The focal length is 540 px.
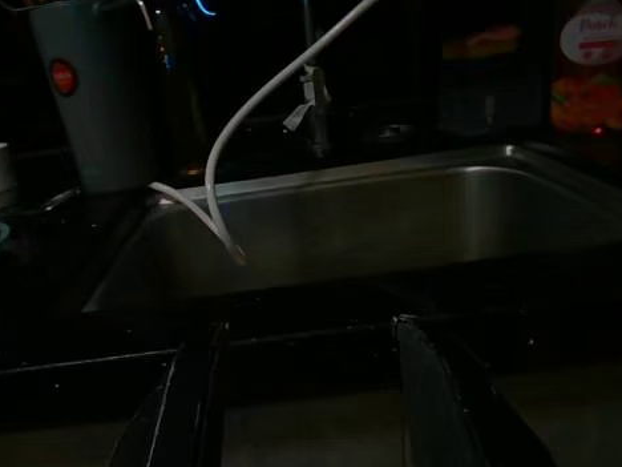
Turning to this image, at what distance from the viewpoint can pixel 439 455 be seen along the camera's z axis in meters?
0.085

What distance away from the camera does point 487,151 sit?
2.491ft

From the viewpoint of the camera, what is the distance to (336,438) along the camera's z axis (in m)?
0.367

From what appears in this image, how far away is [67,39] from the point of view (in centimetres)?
63.1

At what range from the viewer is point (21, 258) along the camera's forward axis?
503 mm

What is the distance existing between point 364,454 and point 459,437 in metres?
0.323

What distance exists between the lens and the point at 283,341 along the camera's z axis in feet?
1.034

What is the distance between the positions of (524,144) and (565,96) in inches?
2.90

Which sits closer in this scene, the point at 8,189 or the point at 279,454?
the point at 279,454

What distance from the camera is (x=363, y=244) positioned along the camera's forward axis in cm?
76.7

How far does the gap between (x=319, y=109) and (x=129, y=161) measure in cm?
26.7

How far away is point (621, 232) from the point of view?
0.521m

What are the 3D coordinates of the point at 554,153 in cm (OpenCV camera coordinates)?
(29.3, -9.6, 66.9)

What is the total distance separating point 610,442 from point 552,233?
29.1cm

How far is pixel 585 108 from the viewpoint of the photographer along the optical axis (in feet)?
2.264

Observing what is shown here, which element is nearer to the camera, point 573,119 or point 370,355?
point 370,355

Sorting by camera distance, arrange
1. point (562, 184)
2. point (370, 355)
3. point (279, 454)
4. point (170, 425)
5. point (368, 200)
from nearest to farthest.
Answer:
point (170, 425)
point (370, 355)
point (279, 454)
point (562, 184)
point (368, 200)

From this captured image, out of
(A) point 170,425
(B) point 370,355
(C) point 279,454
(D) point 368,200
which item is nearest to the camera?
(A) point 170,425

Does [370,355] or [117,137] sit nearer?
[370,355]

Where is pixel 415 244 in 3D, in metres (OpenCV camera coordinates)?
(0.146, 0.014, 0.773)

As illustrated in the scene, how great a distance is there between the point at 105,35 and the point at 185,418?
26.38 inches

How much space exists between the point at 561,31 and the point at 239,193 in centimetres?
44.8

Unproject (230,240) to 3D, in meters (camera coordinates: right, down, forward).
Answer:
(-0.097, 0.007, 0.627)
